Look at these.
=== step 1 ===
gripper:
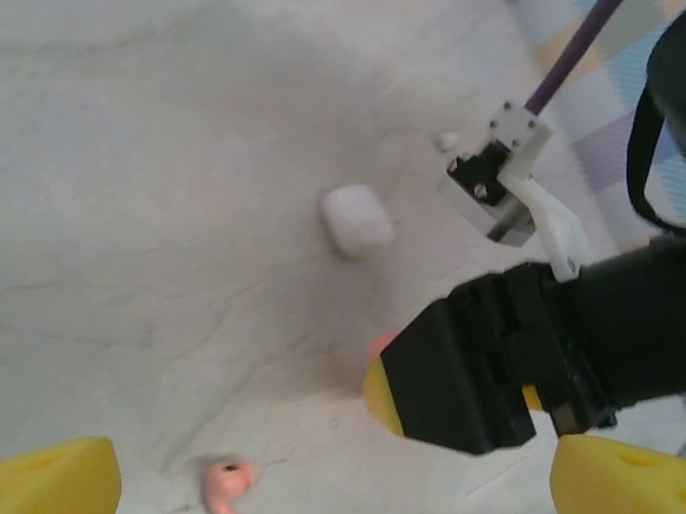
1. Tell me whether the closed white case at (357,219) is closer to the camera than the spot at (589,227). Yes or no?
Yes
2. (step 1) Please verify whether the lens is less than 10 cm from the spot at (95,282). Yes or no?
No
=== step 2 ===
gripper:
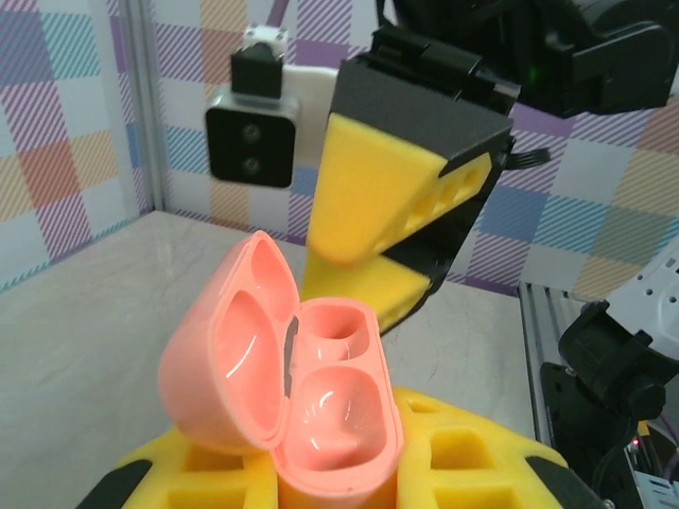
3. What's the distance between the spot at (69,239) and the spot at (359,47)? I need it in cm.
57.6
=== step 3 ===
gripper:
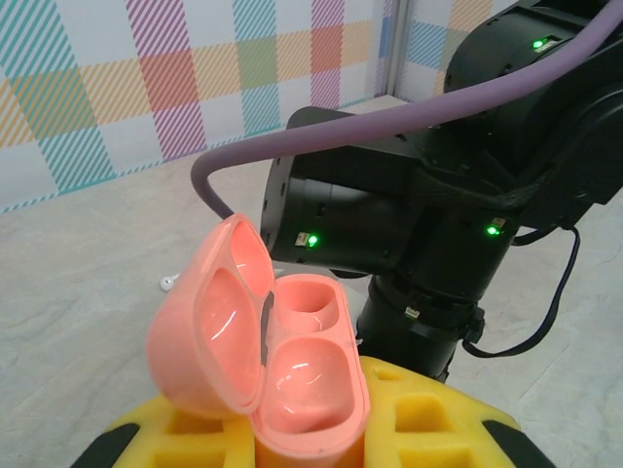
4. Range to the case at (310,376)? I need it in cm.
7.7
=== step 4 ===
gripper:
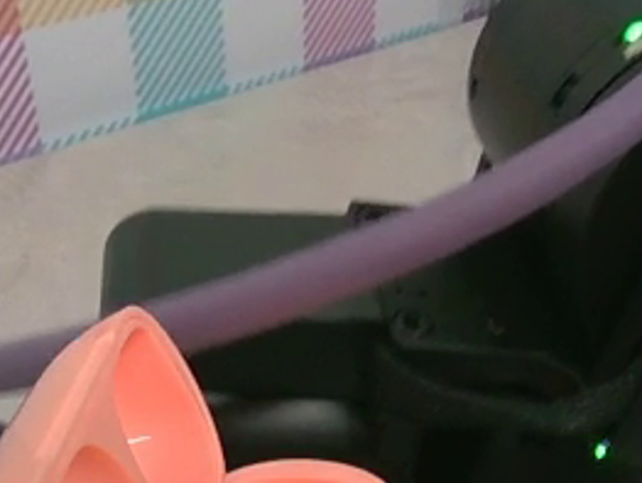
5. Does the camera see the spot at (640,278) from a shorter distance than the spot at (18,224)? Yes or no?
Yes
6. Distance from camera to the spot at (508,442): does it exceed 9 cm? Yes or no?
Yes
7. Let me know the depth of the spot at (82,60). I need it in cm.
75.0
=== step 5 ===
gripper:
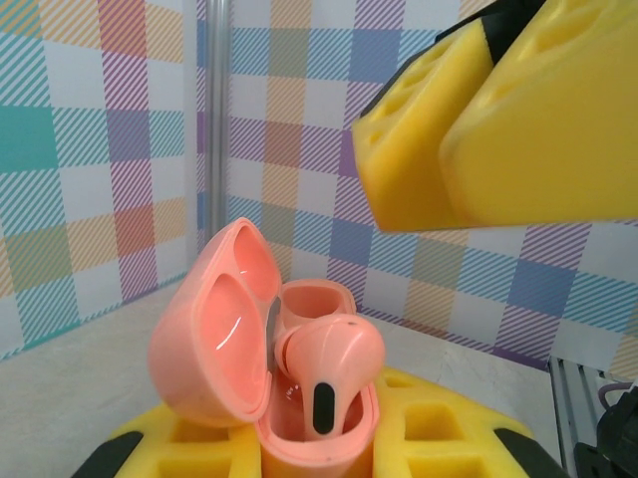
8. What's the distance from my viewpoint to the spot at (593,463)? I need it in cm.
46.0
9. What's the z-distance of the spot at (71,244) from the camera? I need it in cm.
63.4
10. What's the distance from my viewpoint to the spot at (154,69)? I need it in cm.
70.5
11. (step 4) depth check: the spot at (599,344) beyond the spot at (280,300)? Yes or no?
Yes
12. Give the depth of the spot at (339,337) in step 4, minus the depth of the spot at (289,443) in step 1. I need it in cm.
-6.5
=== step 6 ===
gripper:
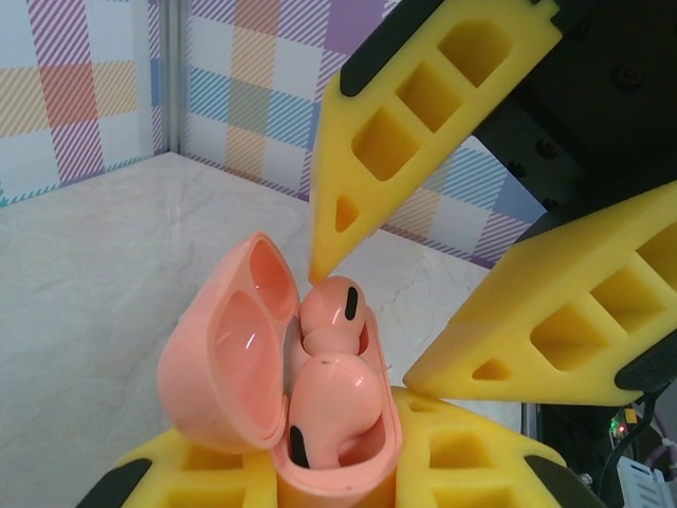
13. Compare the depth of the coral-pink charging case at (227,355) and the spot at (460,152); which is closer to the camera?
coral-pink charging case at (227,355)
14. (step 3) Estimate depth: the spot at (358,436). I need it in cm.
6.1
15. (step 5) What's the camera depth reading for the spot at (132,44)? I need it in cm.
65.5
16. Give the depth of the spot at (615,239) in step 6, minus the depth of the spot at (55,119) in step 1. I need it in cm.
-14.5
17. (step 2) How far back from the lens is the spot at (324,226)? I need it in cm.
11.2
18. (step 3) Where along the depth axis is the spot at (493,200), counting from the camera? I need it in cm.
14.7
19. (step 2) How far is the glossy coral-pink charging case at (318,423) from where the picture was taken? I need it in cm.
7.2
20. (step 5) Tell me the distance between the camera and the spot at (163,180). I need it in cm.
78.7
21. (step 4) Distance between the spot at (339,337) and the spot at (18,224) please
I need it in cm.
50.7
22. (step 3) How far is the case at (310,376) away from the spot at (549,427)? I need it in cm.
34.9
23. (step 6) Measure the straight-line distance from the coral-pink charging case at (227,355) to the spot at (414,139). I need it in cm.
4.9
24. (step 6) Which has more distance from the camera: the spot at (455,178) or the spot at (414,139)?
spot at (455,178)
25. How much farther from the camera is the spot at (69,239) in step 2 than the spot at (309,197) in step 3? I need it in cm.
55.0
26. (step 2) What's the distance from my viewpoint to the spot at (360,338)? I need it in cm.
9.6
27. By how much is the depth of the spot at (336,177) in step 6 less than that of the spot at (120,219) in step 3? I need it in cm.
46.1
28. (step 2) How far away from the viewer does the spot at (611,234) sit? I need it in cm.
65.2
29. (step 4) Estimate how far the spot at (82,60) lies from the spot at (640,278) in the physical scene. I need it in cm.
66.0
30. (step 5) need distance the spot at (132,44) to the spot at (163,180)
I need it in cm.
24.9
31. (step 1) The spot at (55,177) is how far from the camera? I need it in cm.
20.7
